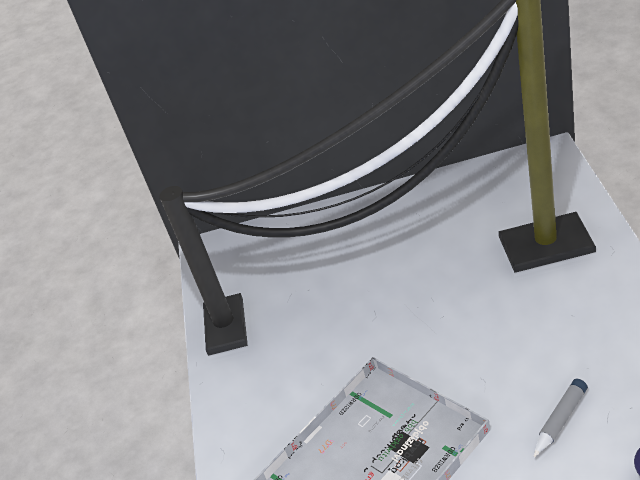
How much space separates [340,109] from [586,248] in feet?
1.328

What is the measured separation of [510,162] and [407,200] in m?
0.172

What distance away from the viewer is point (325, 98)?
1.378 meters

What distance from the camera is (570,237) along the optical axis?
4.251ft

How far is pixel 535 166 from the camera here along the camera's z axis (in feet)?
3.961

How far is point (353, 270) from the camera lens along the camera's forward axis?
4.469ft

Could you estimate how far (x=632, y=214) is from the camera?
2.572m

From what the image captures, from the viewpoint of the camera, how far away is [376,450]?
3.680 ft

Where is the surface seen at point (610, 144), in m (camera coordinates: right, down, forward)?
(0.862, -0.283, 2.807)

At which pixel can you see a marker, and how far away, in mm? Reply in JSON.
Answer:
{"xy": [560, 414], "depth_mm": 1085}

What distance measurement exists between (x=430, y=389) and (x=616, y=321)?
255 millimetres

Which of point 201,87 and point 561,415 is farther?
point 201,87

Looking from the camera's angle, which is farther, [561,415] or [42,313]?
[42,313]

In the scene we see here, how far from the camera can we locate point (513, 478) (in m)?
1.058

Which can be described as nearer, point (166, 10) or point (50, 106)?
point (166, 10)

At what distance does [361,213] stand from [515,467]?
372 mm

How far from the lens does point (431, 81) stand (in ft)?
4.556

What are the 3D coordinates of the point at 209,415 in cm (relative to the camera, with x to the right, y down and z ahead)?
(-14.3, 22.6, 122.1)
